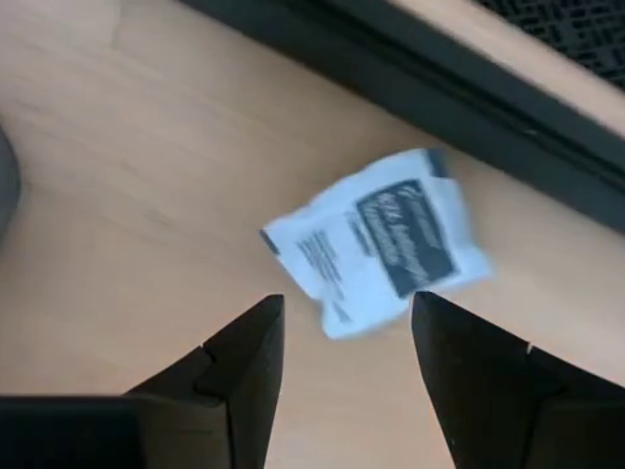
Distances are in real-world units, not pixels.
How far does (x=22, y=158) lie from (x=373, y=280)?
10.7 cm

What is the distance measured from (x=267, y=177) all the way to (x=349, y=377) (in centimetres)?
7.4

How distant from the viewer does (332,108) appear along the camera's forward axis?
0.114m

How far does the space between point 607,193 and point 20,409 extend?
0.460ft

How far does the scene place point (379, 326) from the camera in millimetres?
137

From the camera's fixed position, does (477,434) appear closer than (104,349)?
Yes

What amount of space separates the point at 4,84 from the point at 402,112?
0.106 metres

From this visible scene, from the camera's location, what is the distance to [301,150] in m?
0.118

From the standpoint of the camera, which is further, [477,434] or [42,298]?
[42,298]

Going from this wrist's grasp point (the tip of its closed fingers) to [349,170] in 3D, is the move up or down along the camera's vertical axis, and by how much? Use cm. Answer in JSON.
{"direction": "up", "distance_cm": 3.8}

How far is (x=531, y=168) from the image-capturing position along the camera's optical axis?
0.117 meters

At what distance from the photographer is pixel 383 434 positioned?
0.500 feet

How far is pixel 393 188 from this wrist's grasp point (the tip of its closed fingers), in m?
0.036

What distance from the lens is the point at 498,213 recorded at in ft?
0.413

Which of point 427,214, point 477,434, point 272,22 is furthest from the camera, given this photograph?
point 427,214

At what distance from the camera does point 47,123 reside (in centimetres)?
11.3

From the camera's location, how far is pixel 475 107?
11.0 centimetres

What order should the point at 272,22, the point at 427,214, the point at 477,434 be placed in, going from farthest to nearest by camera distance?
the point at 427,214
the point at 272,22
the point at 477,434

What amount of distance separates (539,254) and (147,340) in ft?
0.421

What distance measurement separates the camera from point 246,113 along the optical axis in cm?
11.4

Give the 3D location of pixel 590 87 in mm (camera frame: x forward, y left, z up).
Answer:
(111, -74, 39)

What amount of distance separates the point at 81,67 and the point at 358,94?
0.074m

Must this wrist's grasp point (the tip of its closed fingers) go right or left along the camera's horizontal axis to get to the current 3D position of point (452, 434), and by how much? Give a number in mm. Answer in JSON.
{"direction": "right", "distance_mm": 19}

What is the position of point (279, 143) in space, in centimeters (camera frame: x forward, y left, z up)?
(11.7, 0.9, 2.5)

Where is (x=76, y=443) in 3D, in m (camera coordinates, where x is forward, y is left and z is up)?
(0.035, 0.020, -0.018)

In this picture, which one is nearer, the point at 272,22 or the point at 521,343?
the point at 521,343

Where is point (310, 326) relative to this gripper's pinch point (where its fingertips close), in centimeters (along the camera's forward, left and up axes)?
(2.8, 1.0, -1.1)
